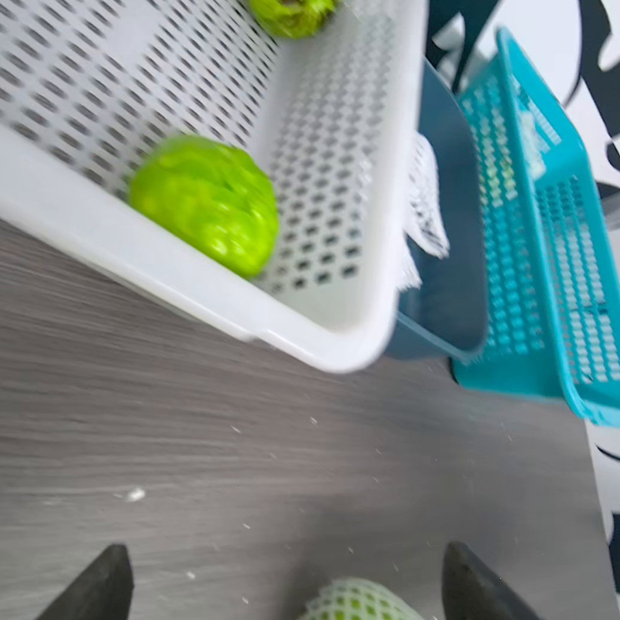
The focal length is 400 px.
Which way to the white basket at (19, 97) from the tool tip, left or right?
It's left for the white basket at (19, 97).
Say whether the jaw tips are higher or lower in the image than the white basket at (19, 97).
In the image, the jaw tips appear lower than the white basket at (19, 97).
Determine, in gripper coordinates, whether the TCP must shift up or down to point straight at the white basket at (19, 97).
Move the gripper up.
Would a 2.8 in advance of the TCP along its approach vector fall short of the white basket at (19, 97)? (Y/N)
Y
